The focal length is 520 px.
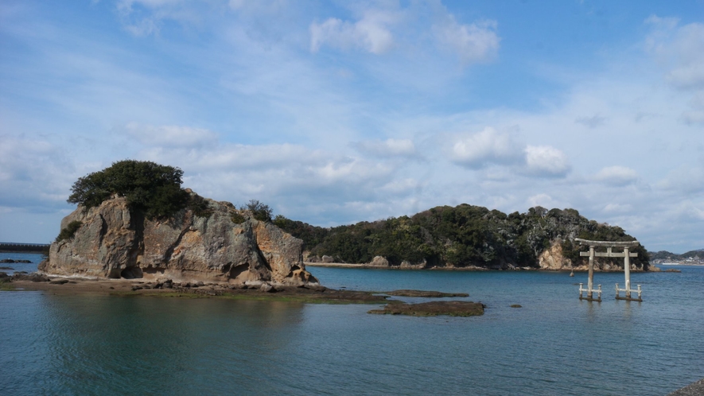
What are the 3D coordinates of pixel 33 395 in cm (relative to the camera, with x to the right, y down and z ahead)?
(-923, 574, 1517)

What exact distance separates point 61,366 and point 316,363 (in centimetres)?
897

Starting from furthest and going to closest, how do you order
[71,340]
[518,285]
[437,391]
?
[518,285] → [71,340] → [437,391]

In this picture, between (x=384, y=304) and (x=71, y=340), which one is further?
(x=384, y=304)

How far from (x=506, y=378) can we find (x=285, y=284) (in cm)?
3081

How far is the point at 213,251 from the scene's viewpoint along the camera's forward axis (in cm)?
4572

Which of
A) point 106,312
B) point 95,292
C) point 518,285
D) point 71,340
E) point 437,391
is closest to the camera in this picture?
point 437,391

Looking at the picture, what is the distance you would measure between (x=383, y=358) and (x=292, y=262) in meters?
27.3

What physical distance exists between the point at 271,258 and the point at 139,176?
1383 cm

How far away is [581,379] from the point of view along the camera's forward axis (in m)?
18.8

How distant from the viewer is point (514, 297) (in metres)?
52.1

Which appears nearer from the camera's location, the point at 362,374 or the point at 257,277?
the point at 362,374

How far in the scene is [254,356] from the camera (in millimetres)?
20891

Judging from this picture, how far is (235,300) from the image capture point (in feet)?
130

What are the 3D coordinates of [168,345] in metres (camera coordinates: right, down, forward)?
(-7.88, 6.32, 22.41)

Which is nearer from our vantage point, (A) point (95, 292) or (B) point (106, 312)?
(B) point (106, 312)

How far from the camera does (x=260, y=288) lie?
44.1 meters

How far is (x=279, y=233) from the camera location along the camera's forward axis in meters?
48.4

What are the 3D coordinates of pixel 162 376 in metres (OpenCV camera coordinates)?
(-6.39, 6.03, 17.66)

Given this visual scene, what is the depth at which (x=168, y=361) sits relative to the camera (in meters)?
19.7

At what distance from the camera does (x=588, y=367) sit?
67.9 ft

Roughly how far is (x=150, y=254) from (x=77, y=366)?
28247mm

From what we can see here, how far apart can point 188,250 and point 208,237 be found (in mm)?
2092
